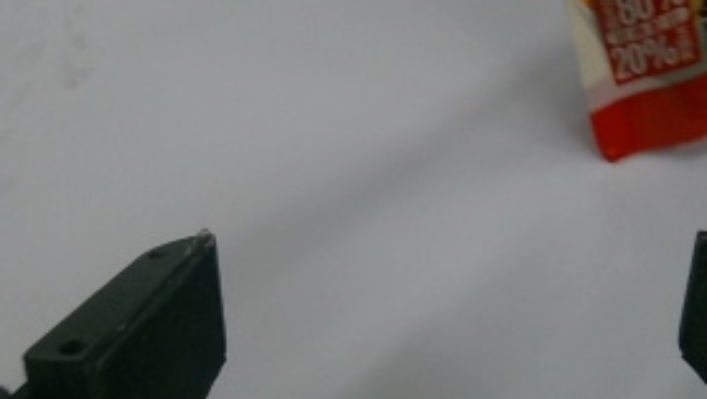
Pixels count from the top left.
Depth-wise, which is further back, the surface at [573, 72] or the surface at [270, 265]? surface at [573, 72]
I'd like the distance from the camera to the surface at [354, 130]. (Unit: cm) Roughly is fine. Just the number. 20
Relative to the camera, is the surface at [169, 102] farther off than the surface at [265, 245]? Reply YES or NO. YES.
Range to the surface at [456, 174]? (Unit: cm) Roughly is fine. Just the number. 18
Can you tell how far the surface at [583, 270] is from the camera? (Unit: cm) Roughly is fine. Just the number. 15
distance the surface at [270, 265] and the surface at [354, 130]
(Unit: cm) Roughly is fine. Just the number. 6
